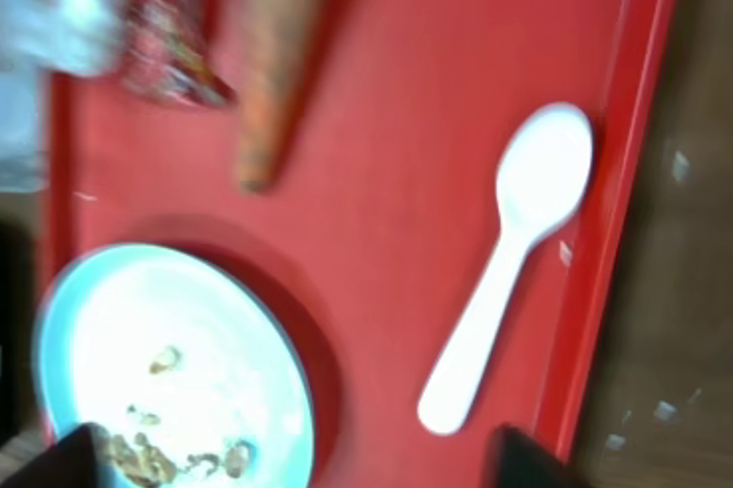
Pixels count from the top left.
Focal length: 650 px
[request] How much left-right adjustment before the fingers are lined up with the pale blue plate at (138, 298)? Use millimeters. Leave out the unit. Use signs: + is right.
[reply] -92
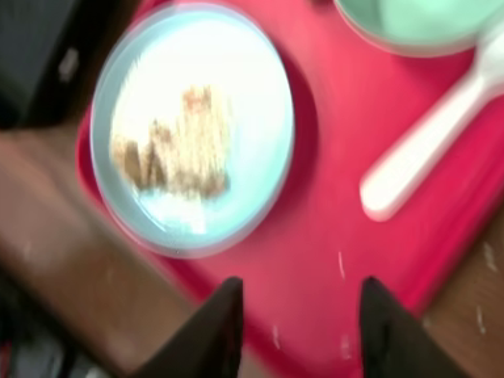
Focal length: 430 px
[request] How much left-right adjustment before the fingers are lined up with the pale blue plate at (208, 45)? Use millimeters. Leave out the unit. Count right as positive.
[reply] -74
